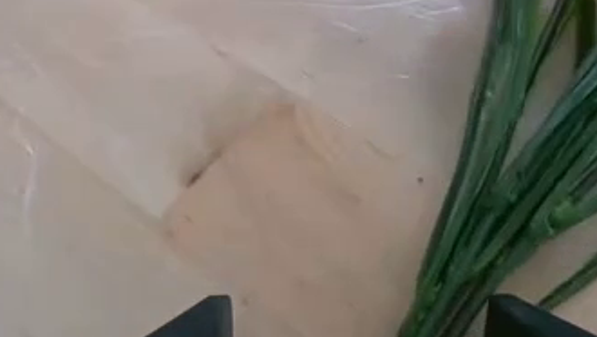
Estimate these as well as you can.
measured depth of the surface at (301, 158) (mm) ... 132
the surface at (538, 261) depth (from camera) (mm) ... 115
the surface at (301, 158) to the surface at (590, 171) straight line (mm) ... 62
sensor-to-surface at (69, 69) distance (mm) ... 152
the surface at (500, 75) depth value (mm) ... 137
